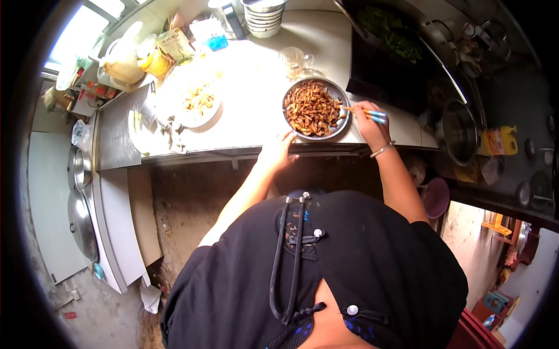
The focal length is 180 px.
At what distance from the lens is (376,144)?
0.353m

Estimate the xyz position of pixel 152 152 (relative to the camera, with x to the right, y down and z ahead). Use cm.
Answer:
(-58.5, -11.6, 56.5)

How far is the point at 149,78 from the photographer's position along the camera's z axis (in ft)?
1.801

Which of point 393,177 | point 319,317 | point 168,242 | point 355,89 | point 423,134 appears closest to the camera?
point 319,317

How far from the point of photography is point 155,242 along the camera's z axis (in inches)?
48.48

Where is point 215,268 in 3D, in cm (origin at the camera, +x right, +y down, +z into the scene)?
(-9.6, 10.9, 18.7)

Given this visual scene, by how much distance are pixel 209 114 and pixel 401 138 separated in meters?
0.666

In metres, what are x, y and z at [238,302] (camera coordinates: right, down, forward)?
(-0.058, 0.127, 0.149)

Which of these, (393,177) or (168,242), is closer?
(393,177)

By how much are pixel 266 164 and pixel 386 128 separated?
285mm

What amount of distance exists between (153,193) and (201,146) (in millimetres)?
1316

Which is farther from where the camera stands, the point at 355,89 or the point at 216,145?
the point at 216,145

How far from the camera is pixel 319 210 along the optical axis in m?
0.268

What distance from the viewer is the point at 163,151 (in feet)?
1.820

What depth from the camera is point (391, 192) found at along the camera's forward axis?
340 mm

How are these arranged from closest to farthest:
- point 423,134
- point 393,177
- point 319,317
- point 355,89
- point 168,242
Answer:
point 319,317 → point 393,177 → point 355,89 → point 423,134 → point 168,242

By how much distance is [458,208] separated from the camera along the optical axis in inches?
52.31

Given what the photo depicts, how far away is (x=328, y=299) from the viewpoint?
5.80 inches

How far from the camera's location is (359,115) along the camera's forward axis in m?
0.359

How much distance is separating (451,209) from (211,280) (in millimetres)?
2110

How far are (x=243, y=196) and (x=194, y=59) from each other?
618 mm

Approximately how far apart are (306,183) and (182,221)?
1162mm
